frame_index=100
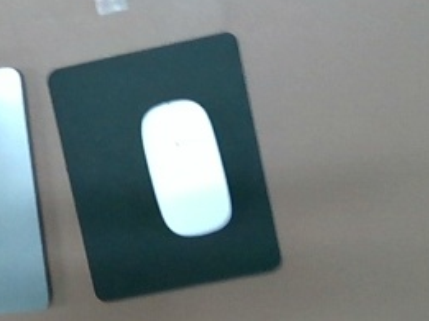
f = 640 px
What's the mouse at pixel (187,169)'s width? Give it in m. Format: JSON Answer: {"estimate_m": 0.062}
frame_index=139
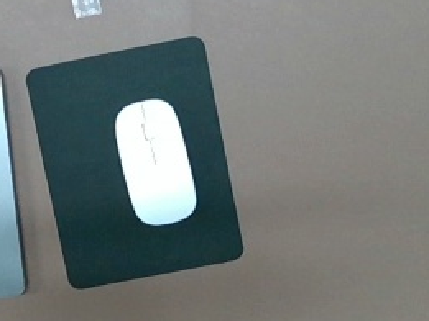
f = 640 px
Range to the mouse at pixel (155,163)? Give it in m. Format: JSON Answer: {"estimate_m": 0.577}
